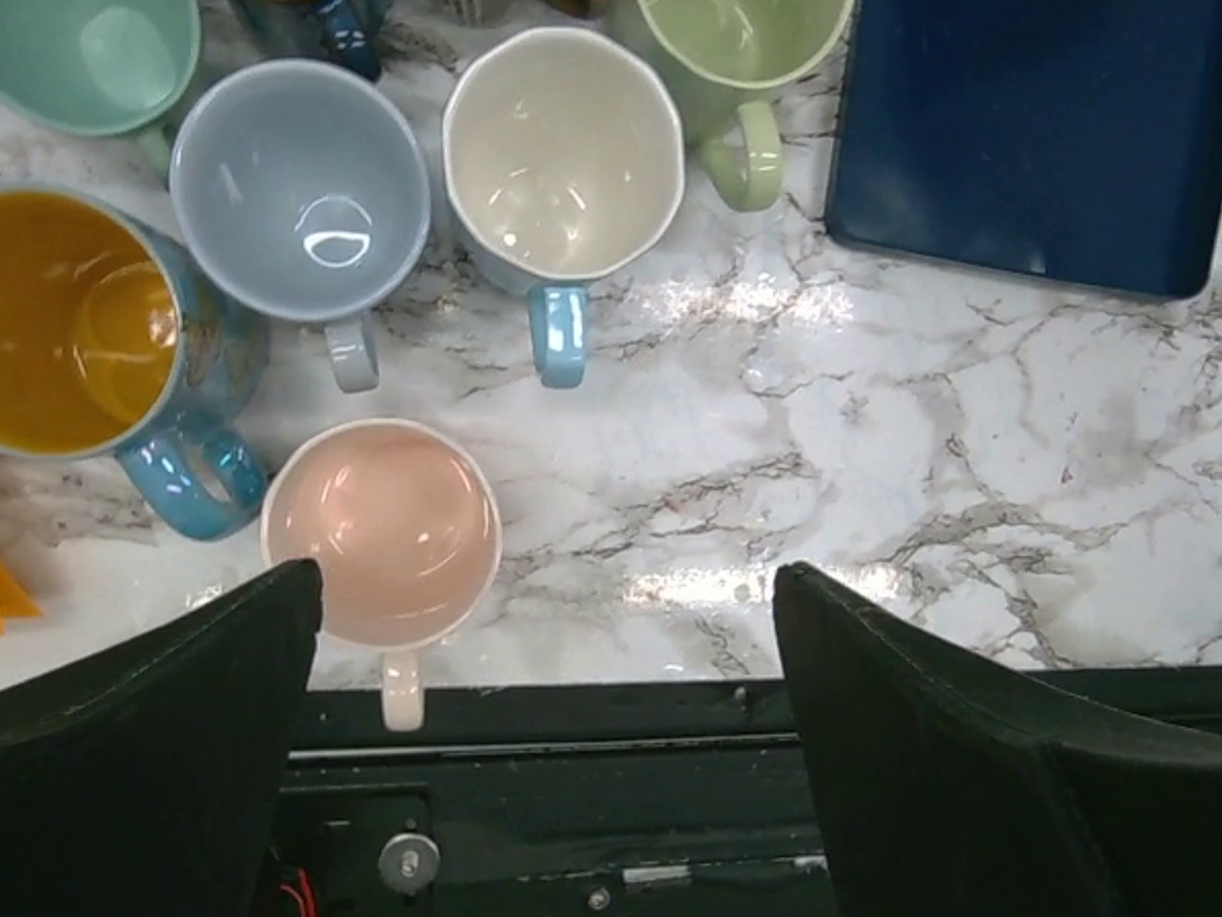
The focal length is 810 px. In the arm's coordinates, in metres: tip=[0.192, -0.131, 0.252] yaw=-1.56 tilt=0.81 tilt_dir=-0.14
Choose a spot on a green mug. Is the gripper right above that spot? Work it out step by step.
Green mug: at (726, 42)
Spot straight below the gripper: (496, 502)
Gap right in the image ≈ 0.115 m
Gap up in the image ≈ 0.210 m
Image right, in the arm's axes = (cos(yaw), sin(yaw)) = (cos(-1.56), sin(-1.56)) = (0.011, -1.000)
Image up, in the arm's axes = (-sin(yaw), cos(yaw)) = (1.000, 0.011)
Move = gap right · image right + gap up · image up = 0.115 · (0.011, -1.000) + 0.210 · (1.000, 0.011) = (0.211, -0.113) m
New position = tip + move = (0.192, -0.131) + (0.211, -0.113) = (0.403, -0.244) m
Distance to move = √(0.211² + (-0.113)²) = 0.239 m
Lined up (within 0.02 m)? 0.239 ≥ 0.02, so no
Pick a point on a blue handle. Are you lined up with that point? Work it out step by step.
Blue handle: at (558, 306)
Spot straight below the gripper: (496, 502)
Gap right in the image ≈ 0.021 m
Gap up in the image ≈ 0.070 m
Image right, in the arm's axes = (cos(yaw), sin(yaw)) = (cos(-1.56), sin(-1.56)) = (0.011, -1.000)
Image up, in the arm's axes = (-sin(yaw), cos(yaw)) = (1.000, 0.011)
Move = gap right · image right + gap up · image up = 0.021 · (0.011, -1.000) + 0.070 · (1.000, 0.011) = (0.070, -0.020) m
New position = tip + move = (0.192, -0.131) + (0.070, -0.020) = (0.262, -0.151) m
Distance to move = √(0.070² + (-0.020)²) = 0.073 m
Lined up (within 0.02 m)? 0.073 ≥ 0.02, so no
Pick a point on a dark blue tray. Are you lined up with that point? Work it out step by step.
Dark blue tray: at (1036, 124)
Spot straight below the gripper: (496, 502)
Gap right in the image ≈ 0.280 m
Gap up in the image ≈ 0.181 m
Image right, in the arm's axes = (cos(yaw), sin(yaw)) = (cos(-1.56), sin(-1.56)) = (0.011, -1.000)
Image up, in the arm's axes = (-sin(yaw), cos(yaw)) = (1.000, 0.011)
Move = gap right · image right + gap up · image up = 0.280 · (0.011, -1.000) + 0.181 · (1.000, 0.011) = (0.184, -0.278) m
New position = tip + move = (0.192, -0.131) + (0.184, -0.278) = (0.376, -0.409) m
Distance to move = √(0.184² + (-0.278)²) = 0.333 m
Lined up (within 0.02 m)? 0.333 ≥ 0.02, so no
